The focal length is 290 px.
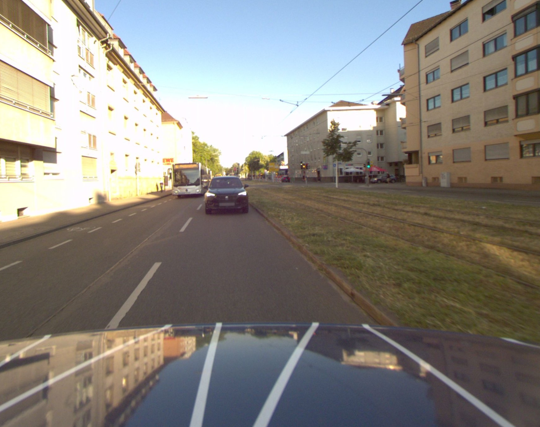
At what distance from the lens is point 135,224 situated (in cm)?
1010

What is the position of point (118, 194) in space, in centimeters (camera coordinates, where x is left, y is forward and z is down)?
(1220, 2096, -142)

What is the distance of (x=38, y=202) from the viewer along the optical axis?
36.3 feet

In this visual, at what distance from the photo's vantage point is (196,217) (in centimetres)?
1188

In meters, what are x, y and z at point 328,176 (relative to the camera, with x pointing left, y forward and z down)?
(-11.21, 60.97, -7.86)

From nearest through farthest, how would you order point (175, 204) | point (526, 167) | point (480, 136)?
point (175, 204), point (526, 167), point (480, 136)

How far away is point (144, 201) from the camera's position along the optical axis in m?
20.7

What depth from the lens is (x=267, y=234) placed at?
897 cm

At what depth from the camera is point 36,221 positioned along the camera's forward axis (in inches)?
401

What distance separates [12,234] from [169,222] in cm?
505

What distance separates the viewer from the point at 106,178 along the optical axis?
18436 mm

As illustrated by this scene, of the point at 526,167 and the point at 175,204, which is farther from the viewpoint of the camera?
the point at 526,167

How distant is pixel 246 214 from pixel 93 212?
7924 millimetres

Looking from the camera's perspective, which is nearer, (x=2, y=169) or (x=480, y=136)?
(x=2, y=169)

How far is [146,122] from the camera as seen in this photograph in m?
29.2

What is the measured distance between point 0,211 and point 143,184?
1930cm

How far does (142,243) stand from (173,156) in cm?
5109

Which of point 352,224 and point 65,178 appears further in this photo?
point 65,178

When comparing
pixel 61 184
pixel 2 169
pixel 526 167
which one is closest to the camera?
pixel 2 169

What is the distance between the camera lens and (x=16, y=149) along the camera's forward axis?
31.9 feet

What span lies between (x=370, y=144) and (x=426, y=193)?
34.6 meters

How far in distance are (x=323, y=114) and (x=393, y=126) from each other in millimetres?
13308

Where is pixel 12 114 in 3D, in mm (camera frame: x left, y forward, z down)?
(9134, 8321, -3418)
